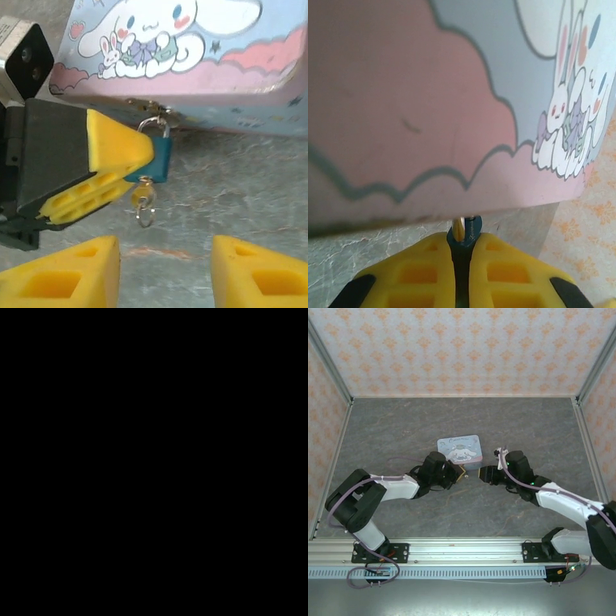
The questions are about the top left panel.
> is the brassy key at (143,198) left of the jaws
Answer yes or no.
yes
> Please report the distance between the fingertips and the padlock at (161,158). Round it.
9 cm
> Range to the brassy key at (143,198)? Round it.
18 cm
